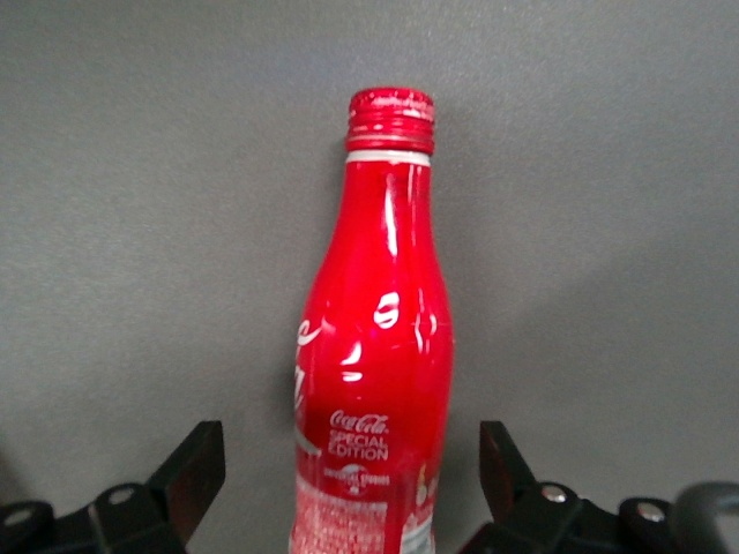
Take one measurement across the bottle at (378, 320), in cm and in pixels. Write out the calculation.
Real size ≈ 4.7 cm
Edge pixels: (303, 318), (452, 323)
Size in the image = √((452 - 303)² + (323 - 318)²) = 149 px
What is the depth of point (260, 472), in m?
0.18
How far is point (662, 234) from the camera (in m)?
0.17
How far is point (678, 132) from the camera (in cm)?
17.1
